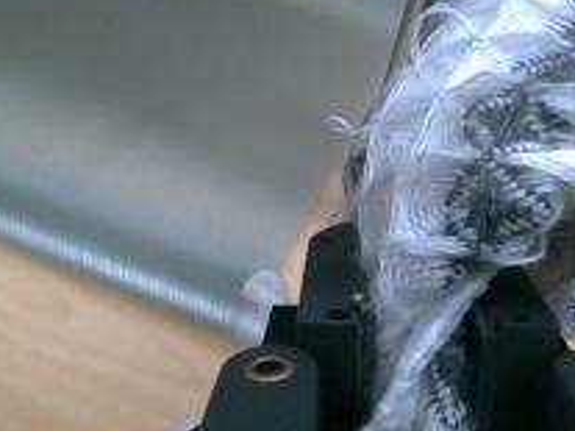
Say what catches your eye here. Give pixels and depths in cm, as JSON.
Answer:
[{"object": "bunched white-and-grey woven cloth", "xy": [540, 118], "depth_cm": 7.3}]

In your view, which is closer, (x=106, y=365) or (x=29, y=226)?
(x=106, y=365)

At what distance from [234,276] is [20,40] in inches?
6.03

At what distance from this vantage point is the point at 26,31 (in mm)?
283

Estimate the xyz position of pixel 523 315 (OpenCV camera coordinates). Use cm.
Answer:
(3.1, 1.3, 7.5)

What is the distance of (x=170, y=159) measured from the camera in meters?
0.242

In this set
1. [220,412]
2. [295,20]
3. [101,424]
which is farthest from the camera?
[295,20]

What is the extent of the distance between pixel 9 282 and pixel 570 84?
17.9cm

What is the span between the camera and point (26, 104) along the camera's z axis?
0.828ft

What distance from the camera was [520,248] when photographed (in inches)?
2.97

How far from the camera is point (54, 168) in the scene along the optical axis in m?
0.232

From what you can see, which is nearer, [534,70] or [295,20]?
[534,70]

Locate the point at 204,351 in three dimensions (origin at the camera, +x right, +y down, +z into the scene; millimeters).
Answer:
(-25, 43, 189)

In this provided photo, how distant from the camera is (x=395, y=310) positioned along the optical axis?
82mm

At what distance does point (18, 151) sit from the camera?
0.773 feet

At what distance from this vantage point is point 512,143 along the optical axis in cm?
7.3

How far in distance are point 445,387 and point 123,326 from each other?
0.134 metres

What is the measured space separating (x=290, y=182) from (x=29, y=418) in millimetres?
123
